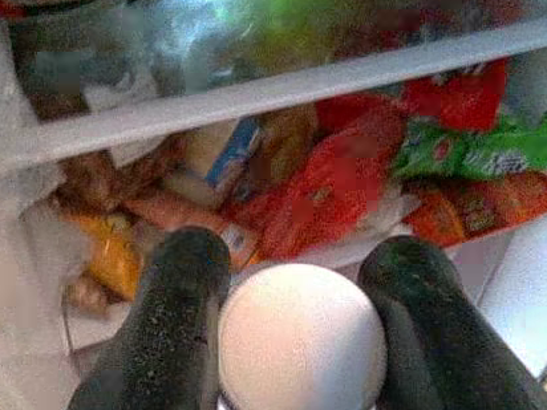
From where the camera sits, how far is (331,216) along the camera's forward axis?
50.1 centimetres

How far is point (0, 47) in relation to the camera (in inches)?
11.11

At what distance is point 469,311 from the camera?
0.076 m

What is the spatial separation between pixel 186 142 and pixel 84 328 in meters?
0.188

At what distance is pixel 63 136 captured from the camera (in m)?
0.331

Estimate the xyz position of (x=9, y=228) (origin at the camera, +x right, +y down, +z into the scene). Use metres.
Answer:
(-0.155, 0.014, 0.309)

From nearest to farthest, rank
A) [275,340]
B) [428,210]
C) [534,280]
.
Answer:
[275,340], [428,210], [534,280]

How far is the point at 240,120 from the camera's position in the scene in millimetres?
496

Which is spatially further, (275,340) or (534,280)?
(534,280)

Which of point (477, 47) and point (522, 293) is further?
point (522, 293)

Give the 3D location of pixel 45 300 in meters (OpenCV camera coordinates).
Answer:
(-0.163, 0.068, 0.376)

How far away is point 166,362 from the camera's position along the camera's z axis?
0.063 m

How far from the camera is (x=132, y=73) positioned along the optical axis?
0.440m

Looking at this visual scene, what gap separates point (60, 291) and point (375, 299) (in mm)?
367

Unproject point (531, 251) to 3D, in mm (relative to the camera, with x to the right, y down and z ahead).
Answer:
(308, 56, 652)

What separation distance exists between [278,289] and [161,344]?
0.026 meters

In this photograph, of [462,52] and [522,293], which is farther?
[522,293]

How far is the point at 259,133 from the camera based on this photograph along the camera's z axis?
0.507m

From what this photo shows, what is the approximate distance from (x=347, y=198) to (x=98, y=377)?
44.1 cm

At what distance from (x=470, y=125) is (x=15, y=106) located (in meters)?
0.382

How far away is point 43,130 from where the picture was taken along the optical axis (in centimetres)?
32.6

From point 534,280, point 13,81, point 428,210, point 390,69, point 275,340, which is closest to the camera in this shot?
point 275,340

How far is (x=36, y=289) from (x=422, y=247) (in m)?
0.331
